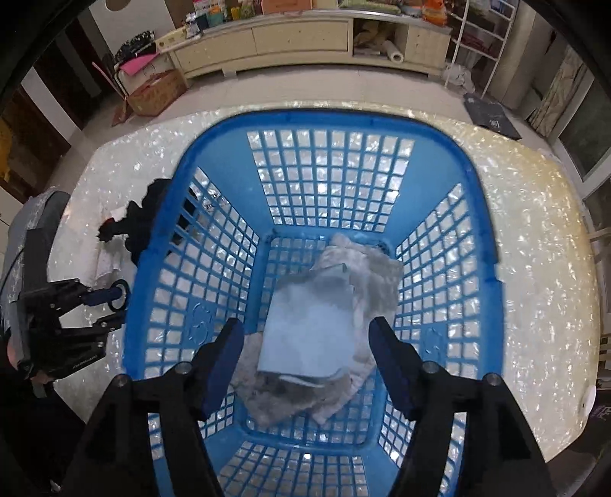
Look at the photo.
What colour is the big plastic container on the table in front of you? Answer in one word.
Blue
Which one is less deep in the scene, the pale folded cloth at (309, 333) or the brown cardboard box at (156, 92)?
pale folded cloth
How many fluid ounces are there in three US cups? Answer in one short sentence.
Three US cups hold 24 US fluid ounces.
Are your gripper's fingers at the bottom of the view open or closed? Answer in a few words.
The gripper is open.
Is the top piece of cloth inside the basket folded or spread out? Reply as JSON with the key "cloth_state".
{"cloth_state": "folded"}
